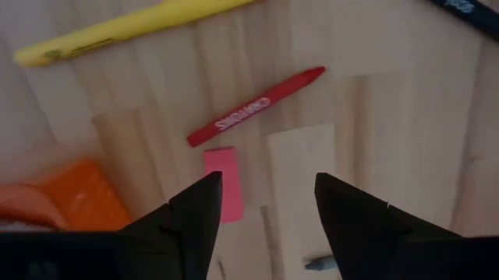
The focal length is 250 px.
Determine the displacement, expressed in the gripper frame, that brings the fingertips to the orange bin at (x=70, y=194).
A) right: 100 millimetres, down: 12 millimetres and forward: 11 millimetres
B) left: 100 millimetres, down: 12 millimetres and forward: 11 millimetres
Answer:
B
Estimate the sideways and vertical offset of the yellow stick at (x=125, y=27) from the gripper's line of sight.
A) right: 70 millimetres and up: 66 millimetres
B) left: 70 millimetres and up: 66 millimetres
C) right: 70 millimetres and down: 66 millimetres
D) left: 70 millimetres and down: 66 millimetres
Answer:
B
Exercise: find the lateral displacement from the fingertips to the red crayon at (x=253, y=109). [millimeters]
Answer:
left: 9 millimetres
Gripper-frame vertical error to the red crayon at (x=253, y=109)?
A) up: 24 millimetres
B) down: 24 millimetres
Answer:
A
